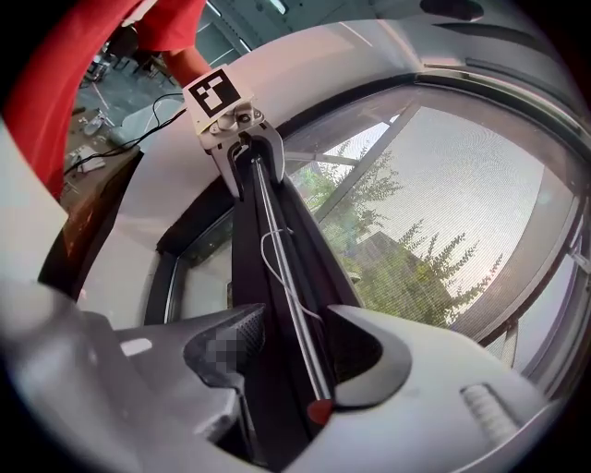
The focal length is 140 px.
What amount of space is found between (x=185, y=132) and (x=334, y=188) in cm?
57.2

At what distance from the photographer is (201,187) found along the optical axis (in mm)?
424

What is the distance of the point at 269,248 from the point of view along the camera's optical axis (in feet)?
0.433

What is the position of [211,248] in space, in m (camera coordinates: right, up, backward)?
(-0.400, -0.047, -0.617)

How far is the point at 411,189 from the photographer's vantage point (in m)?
0.358

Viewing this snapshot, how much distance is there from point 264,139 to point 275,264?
195 millimetres

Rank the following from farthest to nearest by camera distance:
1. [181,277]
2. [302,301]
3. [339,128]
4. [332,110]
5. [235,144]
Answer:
[181,277]
[339,128]
[332,110]
[235,144]
[302,301]

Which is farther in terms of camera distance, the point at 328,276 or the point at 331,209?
the point at 331,209

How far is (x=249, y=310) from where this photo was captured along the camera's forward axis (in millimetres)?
84

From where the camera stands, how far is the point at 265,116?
0.329 m

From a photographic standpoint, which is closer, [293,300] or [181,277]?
[293,300]

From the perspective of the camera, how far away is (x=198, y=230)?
0.537 m

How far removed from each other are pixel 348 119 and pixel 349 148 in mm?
113

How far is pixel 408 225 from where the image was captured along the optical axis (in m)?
0.353

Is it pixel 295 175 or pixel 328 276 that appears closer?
pixel 328 276

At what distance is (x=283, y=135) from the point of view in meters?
0.364

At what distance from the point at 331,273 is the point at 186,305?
77.3 cm

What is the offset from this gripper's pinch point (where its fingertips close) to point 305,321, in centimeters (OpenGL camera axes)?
(1.4, -0.8, 1.2)

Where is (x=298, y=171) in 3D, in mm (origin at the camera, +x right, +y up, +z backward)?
(13, 243, -481)

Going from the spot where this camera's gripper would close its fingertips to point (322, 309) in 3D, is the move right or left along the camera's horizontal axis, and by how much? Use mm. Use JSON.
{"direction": "right", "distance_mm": 27}

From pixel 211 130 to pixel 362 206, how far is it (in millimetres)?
505

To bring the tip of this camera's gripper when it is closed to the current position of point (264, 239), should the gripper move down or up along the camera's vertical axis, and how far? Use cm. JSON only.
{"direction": "up", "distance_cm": 5.2}

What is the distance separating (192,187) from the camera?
0.413 meters

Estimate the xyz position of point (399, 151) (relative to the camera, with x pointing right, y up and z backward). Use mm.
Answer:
(386, 324, -402)

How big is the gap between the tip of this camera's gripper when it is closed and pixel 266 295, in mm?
19

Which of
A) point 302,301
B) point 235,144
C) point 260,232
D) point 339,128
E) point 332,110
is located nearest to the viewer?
point 302,301

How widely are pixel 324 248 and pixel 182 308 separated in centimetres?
76.2
